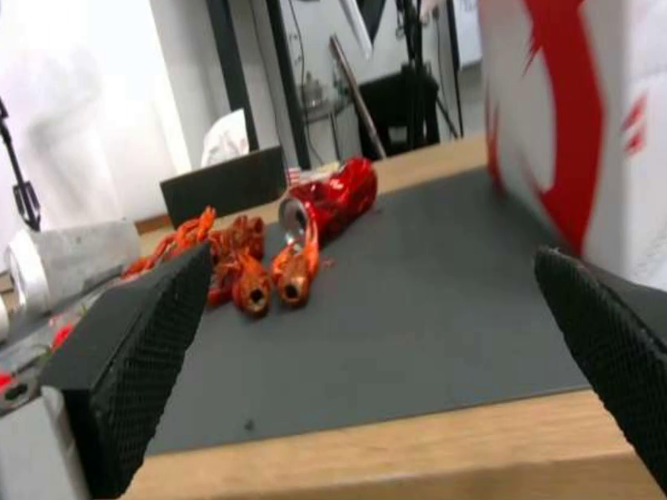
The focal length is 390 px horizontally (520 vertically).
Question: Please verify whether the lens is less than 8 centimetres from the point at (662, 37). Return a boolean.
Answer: False

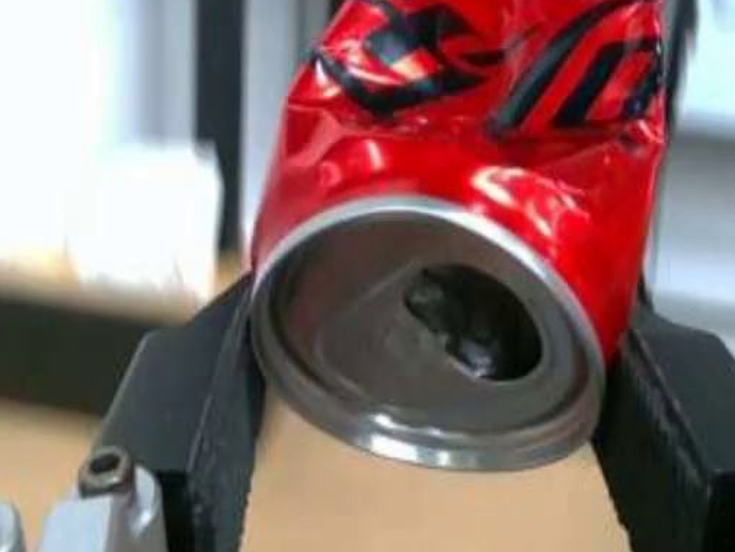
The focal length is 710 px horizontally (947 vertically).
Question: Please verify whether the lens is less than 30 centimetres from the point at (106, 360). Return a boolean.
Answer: False

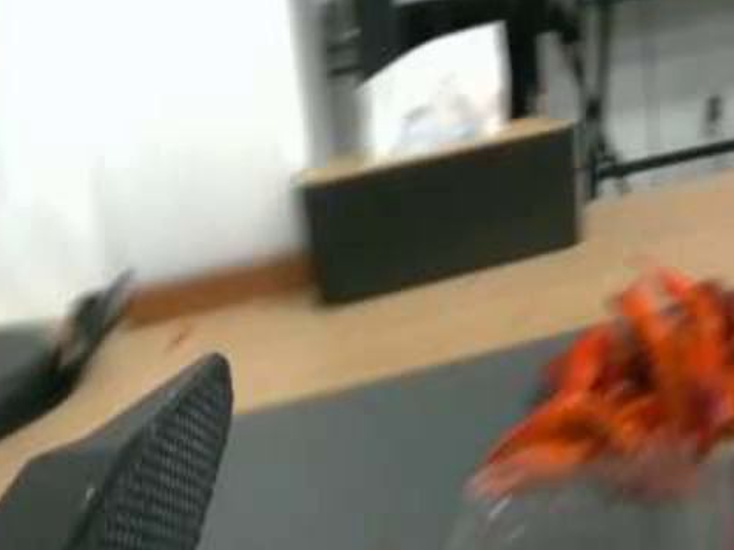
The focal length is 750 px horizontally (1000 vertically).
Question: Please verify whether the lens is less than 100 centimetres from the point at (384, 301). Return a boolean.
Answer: True

